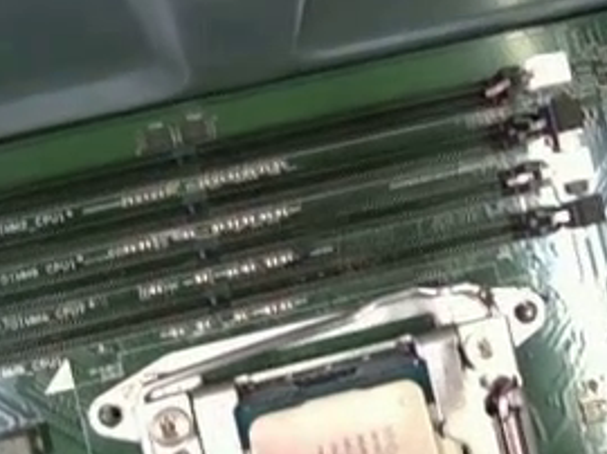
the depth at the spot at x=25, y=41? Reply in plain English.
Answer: The camera is separated from the spot at x=25, y=41 by 0.147 meters.
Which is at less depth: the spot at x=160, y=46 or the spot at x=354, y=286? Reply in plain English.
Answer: Depth-wise, of the spot at x=160, y=46 and the spot at x=354, y=286, the nearer is the spot at x=160, y=46.
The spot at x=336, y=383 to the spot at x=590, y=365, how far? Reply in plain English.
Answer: The distance of the spot at x=336, y=383 from the spot at x=590, y=365 is about 0.059 meters.
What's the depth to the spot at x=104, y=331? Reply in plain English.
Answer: The spot at x=104, y=331 sits 0.194 meters from the camera.
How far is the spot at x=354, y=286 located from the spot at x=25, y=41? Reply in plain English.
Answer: The segment joining the spot at x=354, y=286 and the spot at x=25, y=41 has a length of 0.086 meters.
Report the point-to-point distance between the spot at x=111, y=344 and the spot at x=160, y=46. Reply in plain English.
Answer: In the real scene, the spot at x=111, y=344 and the spot at x=160, y=46 are separated by 0.068 meters, point to point.
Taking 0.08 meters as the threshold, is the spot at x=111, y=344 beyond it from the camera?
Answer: yes
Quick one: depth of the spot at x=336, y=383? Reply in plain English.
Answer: The distance between the lens and the spot at x=336, y=383 is 0.190 meters.
